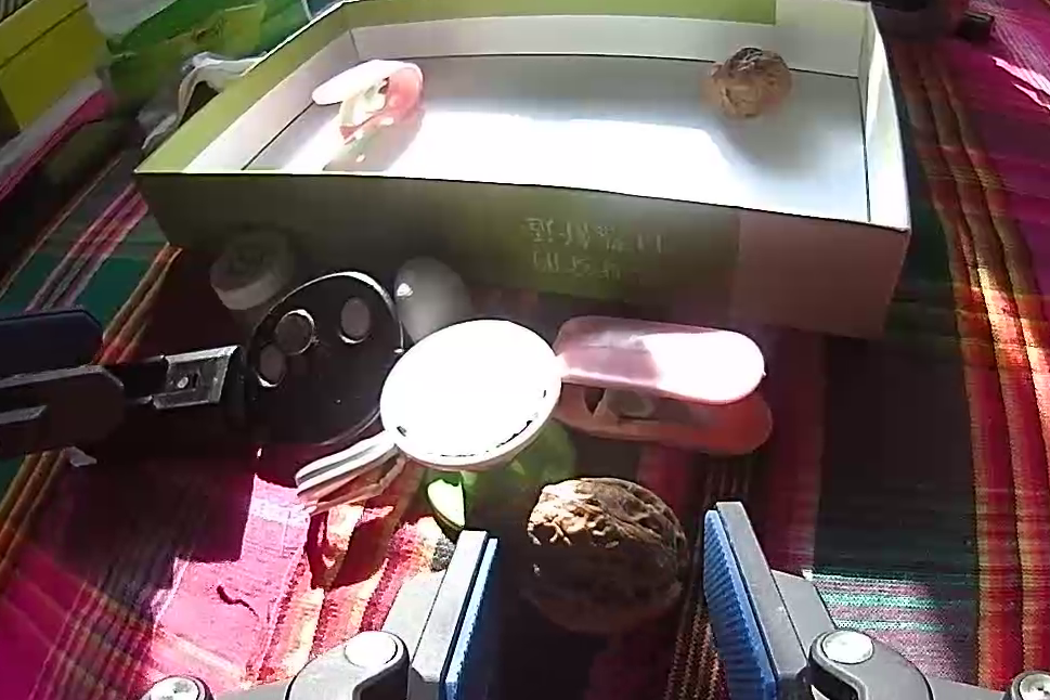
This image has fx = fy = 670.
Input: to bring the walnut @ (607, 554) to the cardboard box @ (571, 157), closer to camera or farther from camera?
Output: farther
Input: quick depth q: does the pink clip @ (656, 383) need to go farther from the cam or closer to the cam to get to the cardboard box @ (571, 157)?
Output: farther
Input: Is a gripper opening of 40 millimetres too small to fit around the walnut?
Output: No
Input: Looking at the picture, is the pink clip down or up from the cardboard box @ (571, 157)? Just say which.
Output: down
